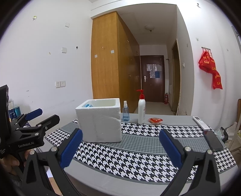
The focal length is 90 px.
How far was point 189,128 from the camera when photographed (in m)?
0.40

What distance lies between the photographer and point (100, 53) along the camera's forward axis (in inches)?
62.33

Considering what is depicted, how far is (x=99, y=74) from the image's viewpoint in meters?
1.69

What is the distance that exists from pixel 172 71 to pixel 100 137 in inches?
118.73

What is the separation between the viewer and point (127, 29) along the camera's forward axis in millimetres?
1981

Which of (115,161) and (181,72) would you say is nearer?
(115,161)

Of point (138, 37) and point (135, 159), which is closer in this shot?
point (135, 159)

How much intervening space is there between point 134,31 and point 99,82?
2.09 metres

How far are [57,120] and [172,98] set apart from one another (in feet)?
10.24

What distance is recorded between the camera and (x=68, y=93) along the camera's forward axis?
1271mm

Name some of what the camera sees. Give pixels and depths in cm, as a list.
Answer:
- houndstooth cloth [143, 157]: 28.1 cm
- desk [105, 177]: 20.1 cm
- pump bottle [141, 108]: 50.5 cm
- small red packet [155, 120]: 50.9 cm

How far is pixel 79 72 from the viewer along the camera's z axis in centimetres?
144.8

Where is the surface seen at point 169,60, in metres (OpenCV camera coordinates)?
(1.831, -1.538, 2.813)

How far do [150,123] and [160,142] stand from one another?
0.593ft

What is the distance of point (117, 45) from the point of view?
4.761ft

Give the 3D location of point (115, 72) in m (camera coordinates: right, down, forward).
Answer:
(-0.087, -0.533, 1.576)

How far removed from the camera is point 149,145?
33.5cm
